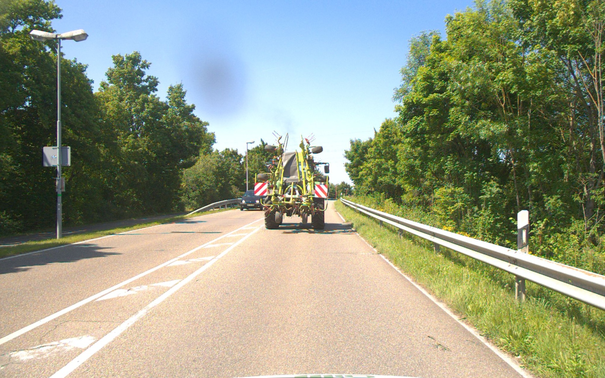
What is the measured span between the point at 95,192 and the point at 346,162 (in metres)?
39.7

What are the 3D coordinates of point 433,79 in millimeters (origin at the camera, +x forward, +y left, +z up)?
(21377, -5283, 4278)

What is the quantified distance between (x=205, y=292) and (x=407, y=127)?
1702cm

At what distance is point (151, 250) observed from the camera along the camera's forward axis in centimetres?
1246

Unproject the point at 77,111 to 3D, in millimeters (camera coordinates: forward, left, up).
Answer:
(22490, 10140, 3142)

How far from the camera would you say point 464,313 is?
6177mm

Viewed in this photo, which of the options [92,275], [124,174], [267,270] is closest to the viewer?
[92,275]

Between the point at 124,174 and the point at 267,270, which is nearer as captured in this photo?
the point at 267,270

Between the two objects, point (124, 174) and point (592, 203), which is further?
point (124, 174)

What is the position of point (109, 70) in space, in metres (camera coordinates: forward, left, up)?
(40.47, 15.76, 8.80)

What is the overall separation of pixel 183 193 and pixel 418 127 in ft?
117

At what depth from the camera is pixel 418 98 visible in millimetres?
21075

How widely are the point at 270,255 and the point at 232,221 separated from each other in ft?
40.4

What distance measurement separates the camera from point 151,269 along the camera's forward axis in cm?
945

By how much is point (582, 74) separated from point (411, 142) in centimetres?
921

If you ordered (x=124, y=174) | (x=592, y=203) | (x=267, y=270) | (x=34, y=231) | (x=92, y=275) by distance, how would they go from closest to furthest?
(x=92, y=275) → (x=267, y=270) → (x=592, y=203) → (x=34, y=231) → (x=124, y=174)

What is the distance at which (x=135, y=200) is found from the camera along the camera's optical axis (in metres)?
36.4

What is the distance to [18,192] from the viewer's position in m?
22.5

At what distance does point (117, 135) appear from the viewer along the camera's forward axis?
28742 millimetres

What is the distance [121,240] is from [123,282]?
7.08m

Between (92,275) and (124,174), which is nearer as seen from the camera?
(92,275)

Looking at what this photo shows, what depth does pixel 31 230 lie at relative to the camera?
22930 millimetres

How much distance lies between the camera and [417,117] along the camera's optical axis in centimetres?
2258
